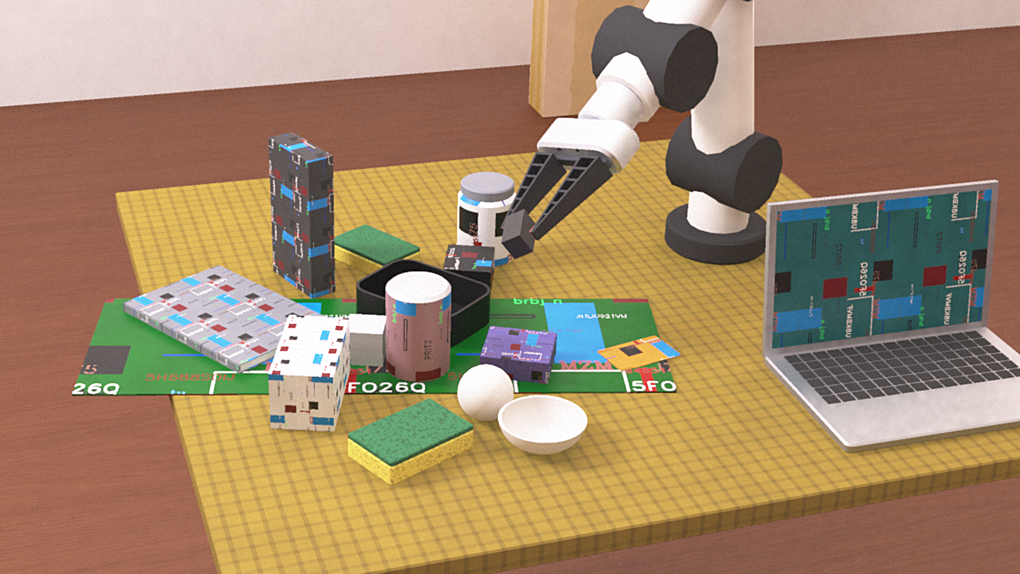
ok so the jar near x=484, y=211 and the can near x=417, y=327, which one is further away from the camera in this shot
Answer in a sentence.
Of the two, the jar near x=484, y=211 and the can near x=417, y=327, the farther is the jar.
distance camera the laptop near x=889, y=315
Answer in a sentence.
The depth of the laptop near x=889, y=315 is 187 cm.
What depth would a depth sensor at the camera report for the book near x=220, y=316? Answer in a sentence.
Measured from the camera, the book near x=220, y=316 is 187 cm away.
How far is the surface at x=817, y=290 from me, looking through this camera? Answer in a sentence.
From the look of it, the surface at x=817, y=290 is 182 cm from the camera.
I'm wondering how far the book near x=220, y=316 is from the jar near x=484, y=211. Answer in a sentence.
The 3D distance between the jar near x=484, y=211 and the book near x=220, y=316 comes to 37 cm.
